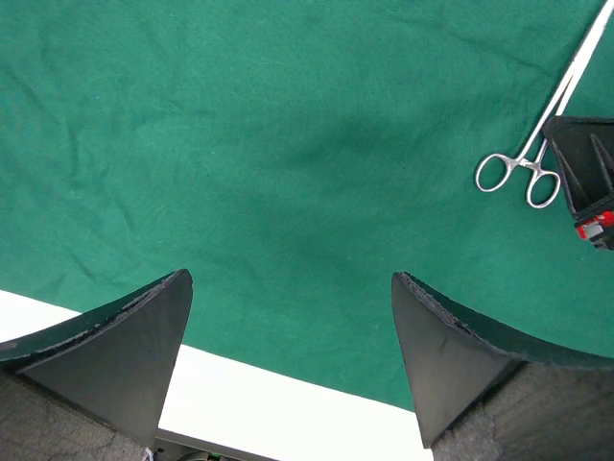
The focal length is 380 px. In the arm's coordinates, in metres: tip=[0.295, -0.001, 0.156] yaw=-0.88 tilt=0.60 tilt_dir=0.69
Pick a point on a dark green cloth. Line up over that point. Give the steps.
Dark green cloth: pixel (284, 149)
Going straight down, the gripper lands at: (300, 205)
Offset right in the image ≈ -0.011 m
Offset up in the image ≈ 0.042 m
Image right, in the arm's axes = (cos(yaw), sin(yaw)) = (cos(-0.88), sin(-0.88)) = (0.637, -0.771)
Image up, in the arm's axes = (-sin(yaw), cos(yaw)) = (0.771, 0.637)
Move = offset right * image right + offset up * image up = -0.011 * (0.637, -0.771) + 0.042 * (0.771, 0.637) = (0.025, 0.035) m
Target = tip + move = (0.295, -0.001) + (0.025, 0.035) = (0.320, 0.034) m
Length of the move = sqrt(0.025^2 + 0.035^2) = 0.043 m
Lined up already (within 0.02 m)? 0.043 >= 0.02, so no
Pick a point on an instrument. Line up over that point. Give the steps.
Instrument: pixel (572, 76)
Going straight down, the gripper lands at: (300, 205)
Offset right in the image ≈ 0.182 m
Offset up in the image ≈ 0.092 m
Image right, in the arm's axes = (cos(yaw), sin(yaw)) = (cos(-0.88), sin(-0.88)) = (0.637, -0.771)
Image up, in the arm's axes = (-sin(yaw), cos(yaw)) = (0.771, 0.637)
Move = offset right * image right + offset up * image up = 0.182 * (0.637, -0.771) + 0.092 * (0.771, 0.637) = (0.187, -0.082) m
Target = tip + move = (0.295, -0.001) + (0.187, -0.082) = (0.482, -0.083) m
Length of the move = sqrt(0.187^2 + (-0.082)^2) = 0.204 m
Lined up already (within 0.02 m)? 0.204 >= 0.02, so no
